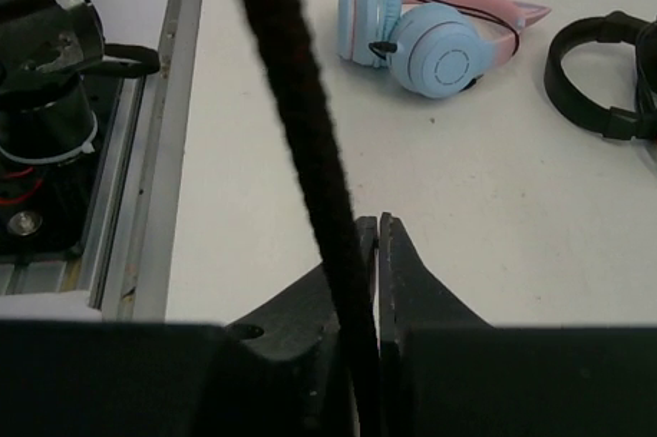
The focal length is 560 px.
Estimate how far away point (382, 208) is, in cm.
42.5
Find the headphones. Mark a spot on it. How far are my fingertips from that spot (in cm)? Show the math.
Where the fingertips would meet: at (376, 231), depth: about 14.9 cm
Headphones: at (431, 46), depth: about 46.4 cm
Forward = object depth - fingertip depth = 46.4 - 14.9 = 31.5 cm
Right of the fingertips: about 3.1 cm
Down from the fingertips: about -11.7 cm
Distance = sqrt(forward^2 + right^2 + down^2) = sqrt(31.5^2 + 3.1^2 + (-11.7)^2) = 33.7 cm
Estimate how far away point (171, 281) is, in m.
0.357
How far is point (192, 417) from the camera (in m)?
0.031
